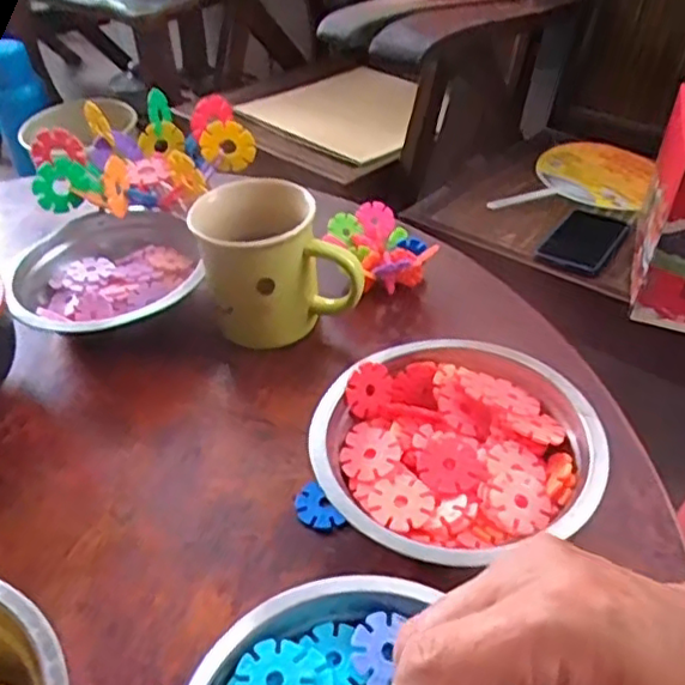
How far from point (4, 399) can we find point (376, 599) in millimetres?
281

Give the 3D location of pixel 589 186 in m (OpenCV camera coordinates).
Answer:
(0.358, -0.226, 1.040)

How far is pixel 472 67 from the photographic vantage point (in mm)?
965

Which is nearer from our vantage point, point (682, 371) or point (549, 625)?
point (549, 625)

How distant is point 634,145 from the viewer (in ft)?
3.811

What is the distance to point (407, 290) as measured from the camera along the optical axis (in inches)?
20.71

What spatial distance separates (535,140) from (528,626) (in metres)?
1.066

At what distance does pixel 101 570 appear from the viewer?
367 millimetres

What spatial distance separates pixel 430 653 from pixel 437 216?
791 millimetres

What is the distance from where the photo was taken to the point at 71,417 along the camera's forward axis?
446 mm

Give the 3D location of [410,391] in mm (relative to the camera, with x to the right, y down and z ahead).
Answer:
(39, 28, 413)

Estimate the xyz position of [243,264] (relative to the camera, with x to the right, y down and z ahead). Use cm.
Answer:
(-6.0, -4.8, 43.9)

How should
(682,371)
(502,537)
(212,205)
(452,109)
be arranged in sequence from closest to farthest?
(502,537)
(212,205)
(682,371)
(452,109)

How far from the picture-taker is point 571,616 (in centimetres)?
18.2

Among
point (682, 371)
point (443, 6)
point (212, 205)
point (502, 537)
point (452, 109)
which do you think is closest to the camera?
point (502, 537)

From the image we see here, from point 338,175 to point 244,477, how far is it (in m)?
0.731

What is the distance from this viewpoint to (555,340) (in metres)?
0.474

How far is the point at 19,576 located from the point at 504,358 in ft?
0.927

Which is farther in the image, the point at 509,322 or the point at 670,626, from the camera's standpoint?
the point at 509,322

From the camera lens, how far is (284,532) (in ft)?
1.244

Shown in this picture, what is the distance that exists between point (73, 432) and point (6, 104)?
117.7cm

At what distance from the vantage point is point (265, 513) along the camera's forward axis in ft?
1.269

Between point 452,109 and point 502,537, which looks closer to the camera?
point 502,537
